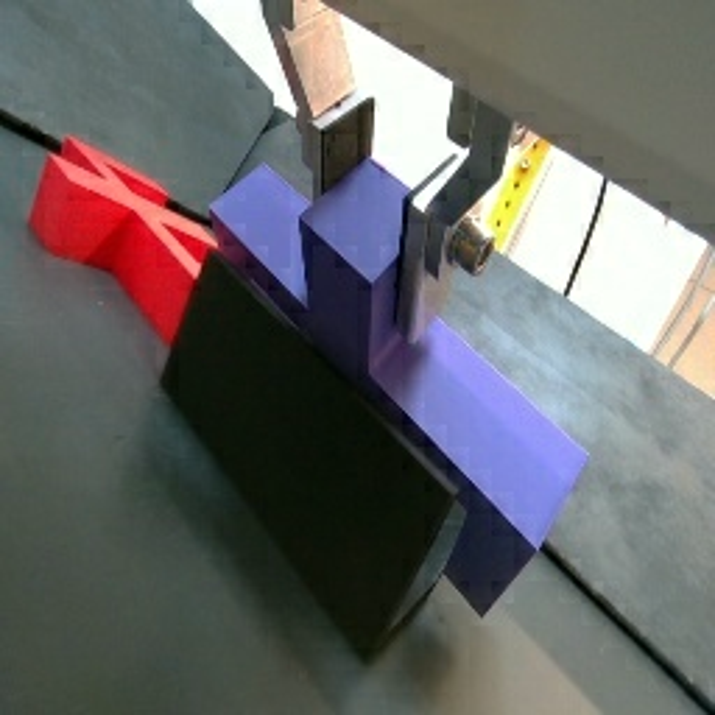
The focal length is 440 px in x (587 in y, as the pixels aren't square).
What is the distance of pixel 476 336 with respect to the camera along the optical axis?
41.7 cm

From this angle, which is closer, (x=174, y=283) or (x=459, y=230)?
(x=459, y=230)

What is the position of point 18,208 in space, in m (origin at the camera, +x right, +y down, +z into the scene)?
(-0.180, -0.062, 0.235)

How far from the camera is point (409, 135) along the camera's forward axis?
591 mm

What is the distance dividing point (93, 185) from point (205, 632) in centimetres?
19.4

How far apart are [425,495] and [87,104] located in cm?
41.8

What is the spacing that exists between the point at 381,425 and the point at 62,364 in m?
0.12

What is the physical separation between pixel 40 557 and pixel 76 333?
98 millimetres

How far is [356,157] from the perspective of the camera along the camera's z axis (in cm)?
13.7

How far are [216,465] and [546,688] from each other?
5.95 inches

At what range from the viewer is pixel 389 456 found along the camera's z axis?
0.13m

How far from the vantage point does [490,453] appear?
0.440 ft

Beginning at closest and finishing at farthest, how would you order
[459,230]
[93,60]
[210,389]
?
[459,230] → [210,389] → [93,60]

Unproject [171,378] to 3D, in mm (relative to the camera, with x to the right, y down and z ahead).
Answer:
(-74, 6, 182)

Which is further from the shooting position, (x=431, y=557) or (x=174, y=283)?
(x=174, y=283)

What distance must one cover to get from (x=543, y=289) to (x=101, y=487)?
1.405ft

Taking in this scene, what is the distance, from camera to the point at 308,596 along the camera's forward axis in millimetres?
140

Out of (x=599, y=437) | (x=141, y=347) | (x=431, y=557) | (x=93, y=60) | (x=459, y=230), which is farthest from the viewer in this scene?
(x=93, y=60)

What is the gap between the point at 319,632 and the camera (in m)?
0.13

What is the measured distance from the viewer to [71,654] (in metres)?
0.09

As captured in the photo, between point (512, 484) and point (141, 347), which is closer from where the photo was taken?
point (512, 484)

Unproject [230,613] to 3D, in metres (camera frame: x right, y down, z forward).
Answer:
(-0.032, 0.051, 0.116)

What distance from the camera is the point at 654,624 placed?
28.9 centimetres
